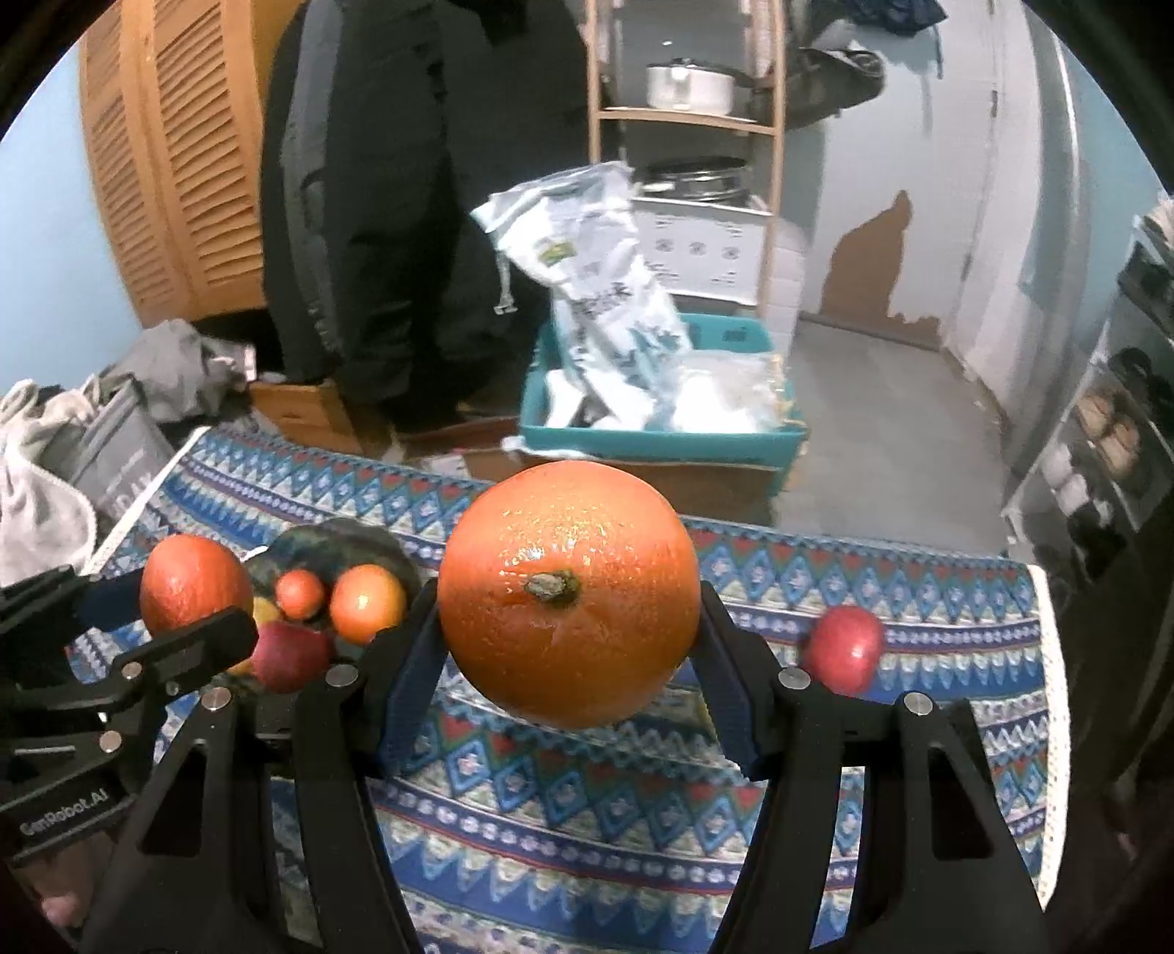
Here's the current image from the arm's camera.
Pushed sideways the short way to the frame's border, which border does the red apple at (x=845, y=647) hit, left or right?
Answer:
right
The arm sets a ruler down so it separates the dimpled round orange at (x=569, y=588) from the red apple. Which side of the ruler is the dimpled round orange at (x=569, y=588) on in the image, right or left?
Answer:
left
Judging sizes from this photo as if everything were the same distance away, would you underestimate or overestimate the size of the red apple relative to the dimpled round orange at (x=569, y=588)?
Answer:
underestimate
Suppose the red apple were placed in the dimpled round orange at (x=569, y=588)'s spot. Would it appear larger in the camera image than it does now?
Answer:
yes
